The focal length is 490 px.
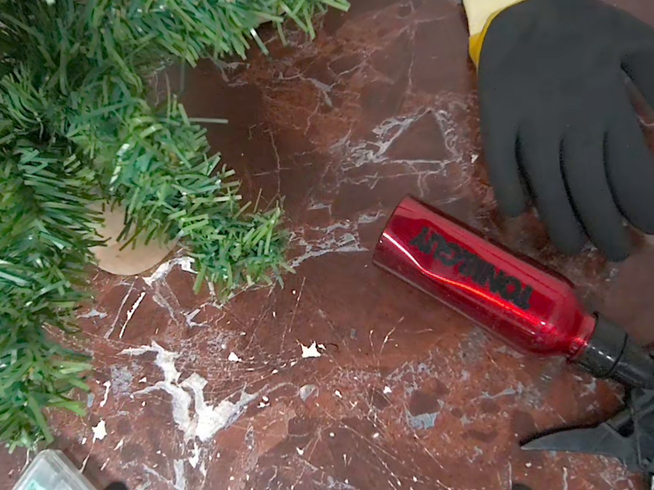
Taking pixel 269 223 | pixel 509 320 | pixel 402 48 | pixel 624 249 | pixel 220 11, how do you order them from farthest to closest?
1. pixel 402 48
2. pixel 624 249
3. pixel 509 320
4. pixel 269 223
5. pixel 220 11

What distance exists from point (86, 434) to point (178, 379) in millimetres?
67

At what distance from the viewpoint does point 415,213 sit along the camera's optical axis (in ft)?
0.941

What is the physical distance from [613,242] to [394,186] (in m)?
0.137

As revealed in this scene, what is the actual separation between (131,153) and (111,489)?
12.4cm

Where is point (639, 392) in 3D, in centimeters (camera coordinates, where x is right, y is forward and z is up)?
(16.2, 26.2, -7.1)

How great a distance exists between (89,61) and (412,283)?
0.199m

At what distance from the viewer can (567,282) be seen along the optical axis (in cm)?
27.0

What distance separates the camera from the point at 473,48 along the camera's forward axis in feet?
1.180

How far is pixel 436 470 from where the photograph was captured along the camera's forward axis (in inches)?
11.21

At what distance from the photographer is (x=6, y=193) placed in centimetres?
19.9

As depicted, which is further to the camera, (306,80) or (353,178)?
(306,80)

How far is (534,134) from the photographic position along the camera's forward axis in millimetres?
310

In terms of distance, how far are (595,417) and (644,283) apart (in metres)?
0.083

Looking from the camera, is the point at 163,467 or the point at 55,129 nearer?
the point at 55,129

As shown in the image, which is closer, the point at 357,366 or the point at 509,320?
the point at 509,320

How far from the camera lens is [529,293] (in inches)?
10.45

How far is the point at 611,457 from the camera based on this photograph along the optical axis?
277 millimetres

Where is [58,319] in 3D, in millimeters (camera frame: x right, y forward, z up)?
(-112, 200, -29)

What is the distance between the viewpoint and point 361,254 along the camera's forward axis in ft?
1.081

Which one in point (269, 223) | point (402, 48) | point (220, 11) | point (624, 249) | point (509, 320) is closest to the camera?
point (220, 11)

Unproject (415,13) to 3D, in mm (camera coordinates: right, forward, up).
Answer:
(70, 386, 174)

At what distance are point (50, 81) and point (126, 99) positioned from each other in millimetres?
42
